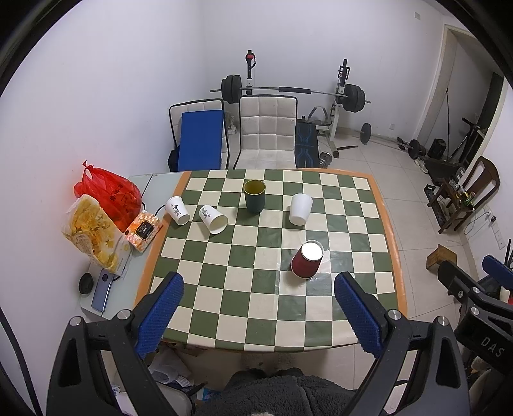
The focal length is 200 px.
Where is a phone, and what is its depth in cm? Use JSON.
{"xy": [103, 290], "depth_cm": 51.2}
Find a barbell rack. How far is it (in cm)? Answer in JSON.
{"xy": [289, 90], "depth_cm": 169.9}
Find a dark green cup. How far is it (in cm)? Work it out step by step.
Position in the image: (254, 196)
Endpoints: (244, 196), (264, 196)
Size in pixels = 264 - 244 = 20 px
Physical size: about 6.6 cm
Distance = focal length * physical size / size in pixels = 200 * 6.6 / 20 = 66.0 cm
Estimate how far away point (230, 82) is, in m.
1.602
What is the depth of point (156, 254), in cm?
60.9
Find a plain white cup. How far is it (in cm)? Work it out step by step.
Position in the image: (300, 209)
Endpoints: (296, 225), (303, 193)
Size in pixels = sqrt((303 - 296)^2 + (225 - 193)^2) = 33 px
Physical size: about 11.2 cm
Distance = focal length * physical size / size in pixels = 200 * 11.2 / 33 = 67.9 cm
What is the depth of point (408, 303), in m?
1.080
